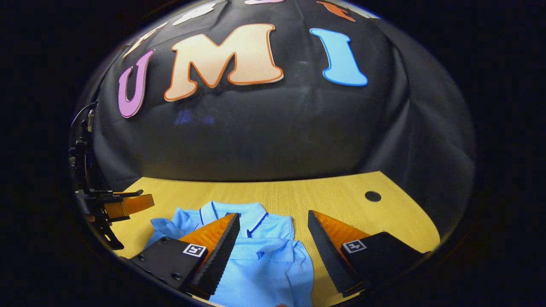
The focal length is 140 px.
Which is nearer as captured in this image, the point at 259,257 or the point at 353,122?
the point at 259,257

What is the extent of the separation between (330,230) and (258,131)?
0.330 metres

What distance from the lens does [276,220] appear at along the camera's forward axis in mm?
271

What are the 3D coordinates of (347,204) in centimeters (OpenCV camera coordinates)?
(19.9, 14.2, 30.3)

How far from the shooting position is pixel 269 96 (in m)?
0.331

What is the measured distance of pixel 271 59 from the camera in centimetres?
28.5

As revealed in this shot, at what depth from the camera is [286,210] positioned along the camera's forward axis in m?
0.309

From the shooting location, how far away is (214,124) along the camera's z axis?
0.349 meters

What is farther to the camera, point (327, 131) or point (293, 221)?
point (327, 131)

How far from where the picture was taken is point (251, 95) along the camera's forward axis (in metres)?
0.326

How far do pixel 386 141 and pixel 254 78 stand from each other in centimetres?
57.1

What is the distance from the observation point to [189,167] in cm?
40.4

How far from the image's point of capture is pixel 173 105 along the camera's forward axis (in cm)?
30.0

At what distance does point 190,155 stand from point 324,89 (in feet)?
1.562

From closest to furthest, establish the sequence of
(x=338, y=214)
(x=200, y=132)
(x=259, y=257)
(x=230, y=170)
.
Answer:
(x=259, y=257), (x=338, y=214), (x=200, y=132), (x=230, y=170)

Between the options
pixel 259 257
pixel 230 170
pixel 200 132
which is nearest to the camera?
pixel 259 257

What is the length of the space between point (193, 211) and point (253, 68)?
46.0cm

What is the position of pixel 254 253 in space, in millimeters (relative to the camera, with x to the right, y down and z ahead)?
(-33, 197, 183)

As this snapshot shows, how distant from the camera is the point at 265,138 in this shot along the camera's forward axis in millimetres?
381

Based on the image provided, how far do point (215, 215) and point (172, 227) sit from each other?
12.2 centimetres

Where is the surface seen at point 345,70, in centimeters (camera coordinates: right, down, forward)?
(22.8, -30.8, 30.1)

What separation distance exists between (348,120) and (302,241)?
40.4 cm

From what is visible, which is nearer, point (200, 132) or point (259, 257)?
point (259, 257)
